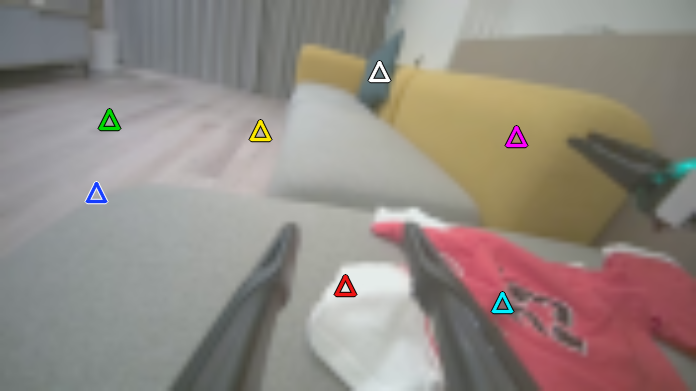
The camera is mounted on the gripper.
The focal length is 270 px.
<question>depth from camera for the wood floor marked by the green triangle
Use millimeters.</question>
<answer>1484</answer>
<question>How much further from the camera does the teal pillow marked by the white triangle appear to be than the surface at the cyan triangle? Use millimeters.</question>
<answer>1475</answer>
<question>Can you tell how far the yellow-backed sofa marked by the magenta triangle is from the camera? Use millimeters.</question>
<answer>699</answer>
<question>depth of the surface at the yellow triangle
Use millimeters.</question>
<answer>1987</answer>
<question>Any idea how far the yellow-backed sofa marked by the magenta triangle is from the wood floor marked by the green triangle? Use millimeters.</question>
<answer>2017</answer>
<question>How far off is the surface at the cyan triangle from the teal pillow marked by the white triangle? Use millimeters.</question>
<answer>1794</answer>
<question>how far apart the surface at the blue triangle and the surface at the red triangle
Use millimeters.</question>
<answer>1112</answer>
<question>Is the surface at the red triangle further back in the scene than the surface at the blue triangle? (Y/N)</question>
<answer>N.</answer>
